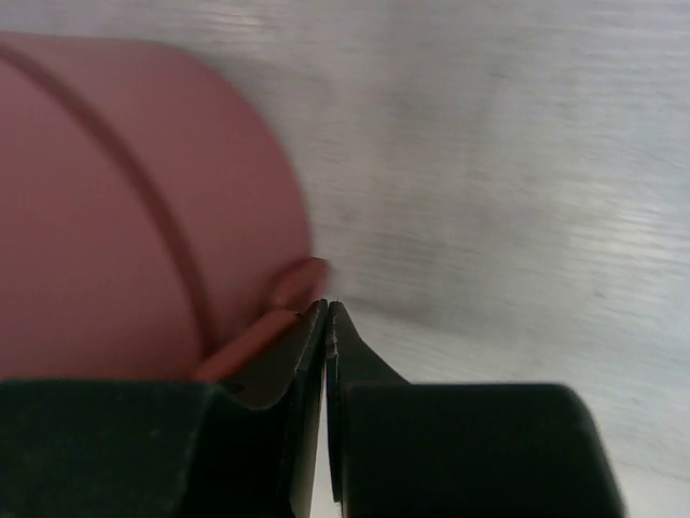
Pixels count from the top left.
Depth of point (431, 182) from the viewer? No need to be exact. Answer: 14 cm.
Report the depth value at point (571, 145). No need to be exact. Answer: 12 cm.
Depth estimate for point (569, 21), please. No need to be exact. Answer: 11 cm.
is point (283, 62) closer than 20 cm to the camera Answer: Yes.
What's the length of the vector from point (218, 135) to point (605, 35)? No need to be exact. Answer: 11 cm.
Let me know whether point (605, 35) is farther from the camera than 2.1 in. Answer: Yes.
